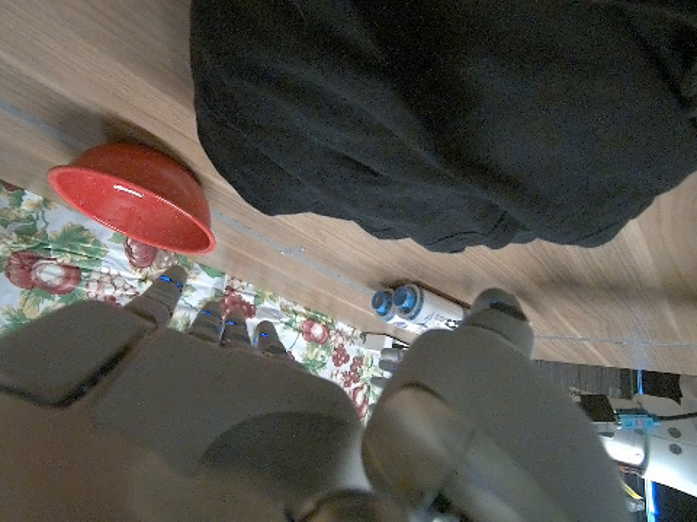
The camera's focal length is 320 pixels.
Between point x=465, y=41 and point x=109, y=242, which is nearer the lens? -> point x=465, y=41
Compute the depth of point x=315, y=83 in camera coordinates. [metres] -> 0.141
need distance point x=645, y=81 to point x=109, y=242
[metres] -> 0.656
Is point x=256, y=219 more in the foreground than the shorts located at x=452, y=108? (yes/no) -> no
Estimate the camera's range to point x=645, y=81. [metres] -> 0.138
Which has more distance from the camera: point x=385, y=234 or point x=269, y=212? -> point x=385, y=234
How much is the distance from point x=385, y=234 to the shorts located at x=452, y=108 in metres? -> 0.165
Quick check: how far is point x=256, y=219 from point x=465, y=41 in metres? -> 0.311
